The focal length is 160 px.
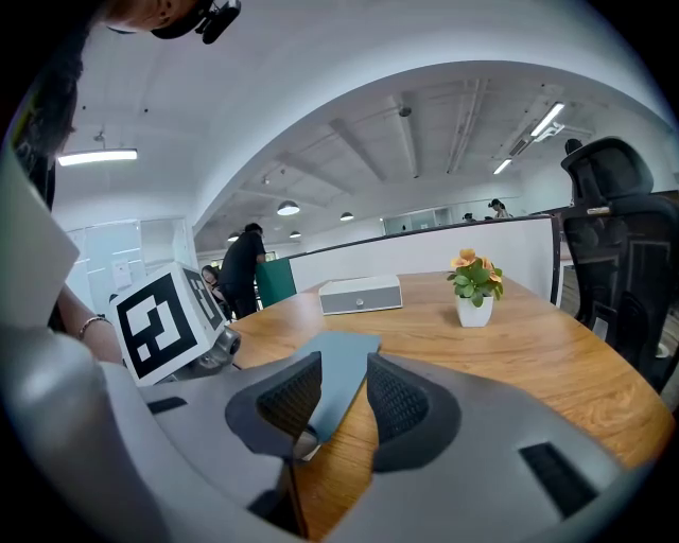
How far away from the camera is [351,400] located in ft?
0.571

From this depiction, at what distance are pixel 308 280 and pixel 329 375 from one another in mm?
1095

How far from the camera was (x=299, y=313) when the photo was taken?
1.803 feet

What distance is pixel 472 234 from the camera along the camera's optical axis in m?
0.693

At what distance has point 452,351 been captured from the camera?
0.226m

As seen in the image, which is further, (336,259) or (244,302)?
(244,302)

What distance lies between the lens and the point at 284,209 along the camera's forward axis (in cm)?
342.6

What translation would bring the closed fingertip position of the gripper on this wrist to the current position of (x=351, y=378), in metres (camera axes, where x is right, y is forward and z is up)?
(0.018, 0.103, -0.099)

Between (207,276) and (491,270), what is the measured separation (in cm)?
275.7

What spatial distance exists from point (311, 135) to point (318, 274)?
130.47 inches

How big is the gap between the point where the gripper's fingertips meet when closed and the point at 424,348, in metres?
0.228

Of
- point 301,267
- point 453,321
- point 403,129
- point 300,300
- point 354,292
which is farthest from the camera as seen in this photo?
point 403,129

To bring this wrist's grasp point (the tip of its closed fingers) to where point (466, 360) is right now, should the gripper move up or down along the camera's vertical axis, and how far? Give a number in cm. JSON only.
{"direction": "down", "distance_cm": 8.2}

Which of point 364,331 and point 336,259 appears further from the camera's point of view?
point 336,259

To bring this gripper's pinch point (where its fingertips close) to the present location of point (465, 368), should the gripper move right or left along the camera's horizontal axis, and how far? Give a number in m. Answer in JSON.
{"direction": "right", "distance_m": 0.186}

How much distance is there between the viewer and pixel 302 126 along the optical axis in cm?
116.2

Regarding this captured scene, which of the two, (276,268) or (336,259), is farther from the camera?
(276,268)

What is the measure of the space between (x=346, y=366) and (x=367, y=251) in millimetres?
822

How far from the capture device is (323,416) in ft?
0.506

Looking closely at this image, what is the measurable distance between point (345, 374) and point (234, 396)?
0.205 metres

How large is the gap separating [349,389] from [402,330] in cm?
19.1

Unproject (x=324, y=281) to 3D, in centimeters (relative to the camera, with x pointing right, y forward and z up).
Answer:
(-13.8, 112.0, -5.5)

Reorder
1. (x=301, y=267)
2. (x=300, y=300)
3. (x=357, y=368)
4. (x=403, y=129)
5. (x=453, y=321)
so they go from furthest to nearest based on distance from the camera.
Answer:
1. (x=403, y=129)
2. (x=301, y=267)
3. (x=300, y=300)
4. (x=453, y=321)
5. (x=357, y=368)

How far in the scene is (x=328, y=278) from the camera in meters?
1.175

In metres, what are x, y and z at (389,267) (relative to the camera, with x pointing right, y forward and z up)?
(0.278, 0.945, 0.037)

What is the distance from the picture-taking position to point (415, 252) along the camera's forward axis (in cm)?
85.8

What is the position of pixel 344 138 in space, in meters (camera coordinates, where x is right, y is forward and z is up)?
(0.011, 3.019, 3.096)
